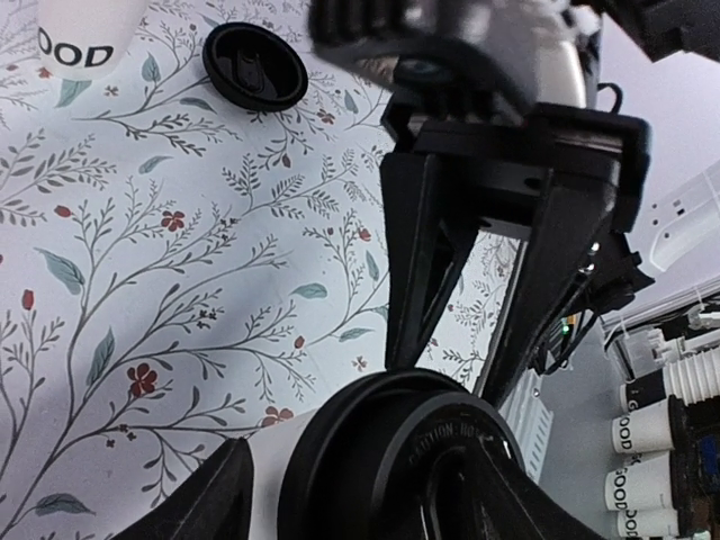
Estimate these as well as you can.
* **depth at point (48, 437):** 11.5 centimetres
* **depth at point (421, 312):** 14.0 centimetres
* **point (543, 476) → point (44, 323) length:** 42.8 centimetres
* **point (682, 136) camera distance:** 41.1 centimetres
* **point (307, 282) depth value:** 23.8 centimetres
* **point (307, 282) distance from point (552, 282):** 16.3 centimetres
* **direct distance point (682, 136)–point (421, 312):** 57.8 centimetres
